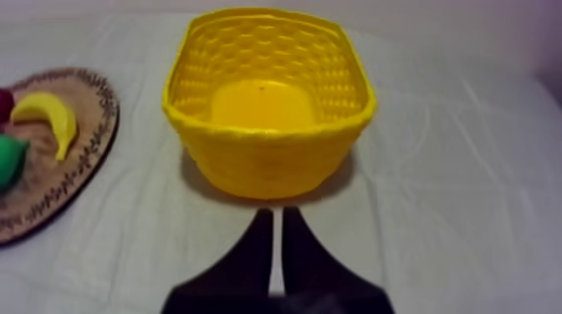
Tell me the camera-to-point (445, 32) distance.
The camera is 58.2 cm from point (445, 32).

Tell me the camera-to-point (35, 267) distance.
The camera is 22.2 cm from point (35, 267).

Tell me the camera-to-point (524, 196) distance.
The camera is 35.2 cm from point (524, 196).

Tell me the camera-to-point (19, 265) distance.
The camera is 21.8 cm from point (19, 265).

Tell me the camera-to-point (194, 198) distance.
The camera is 30.0 cm from point (194, 198).

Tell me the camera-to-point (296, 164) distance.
The camera is 25.5 cm from point (296, 164).

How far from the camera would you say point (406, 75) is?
Point (406, 75) sits about 49.9 cm away.

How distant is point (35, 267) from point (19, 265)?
Best guess: 2.1 cm.

